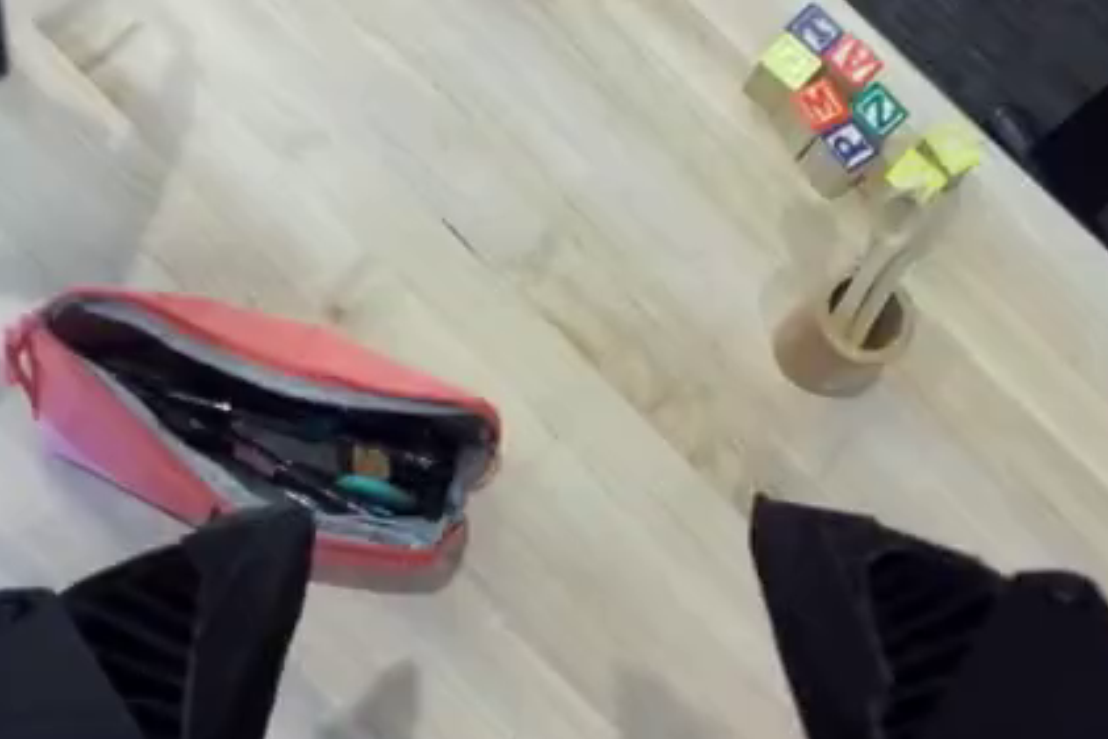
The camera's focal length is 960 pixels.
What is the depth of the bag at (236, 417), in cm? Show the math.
Actual size ≈ 22.0 cm
Opposite edges: (15, 324), (464, 513)
Size in pixels = √((464 - 15)² + (513 - 324)²) = 487 px
Depth = focal length × actual size / size in pixels = 960 × 22.0 / 487 = 43.4 cm
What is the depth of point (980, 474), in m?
0.576
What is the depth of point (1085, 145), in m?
1.455
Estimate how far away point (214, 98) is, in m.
0.550
